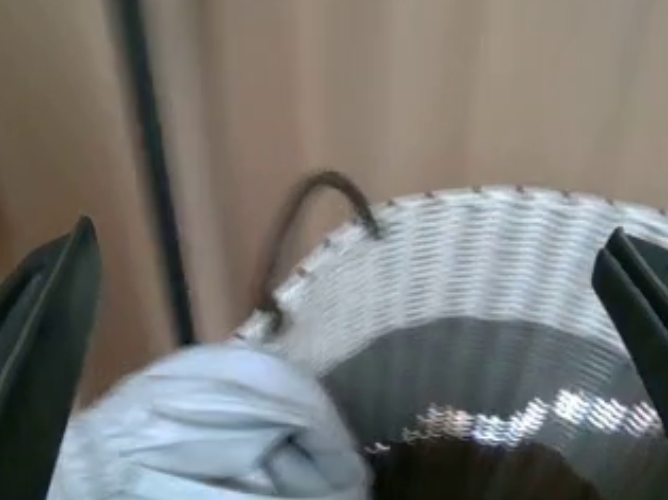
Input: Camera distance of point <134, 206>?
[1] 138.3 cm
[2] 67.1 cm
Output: [2] 67.1 cm
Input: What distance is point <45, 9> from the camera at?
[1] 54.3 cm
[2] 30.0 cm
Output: [1] 54.3 cm
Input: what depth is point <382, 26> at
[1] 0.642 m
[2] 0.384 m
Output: [1] 0.642 m
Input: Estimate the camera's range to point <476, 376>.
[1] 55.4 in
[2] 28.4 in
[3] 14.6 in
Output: [2] 28.4 in
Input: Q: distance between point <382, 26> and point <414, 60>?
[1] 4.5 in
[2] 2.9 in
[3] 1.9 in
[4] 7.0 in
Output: [3] 1.9 in
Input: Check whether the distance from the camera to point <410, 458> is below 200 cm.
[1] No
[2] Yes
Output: [2] Yes
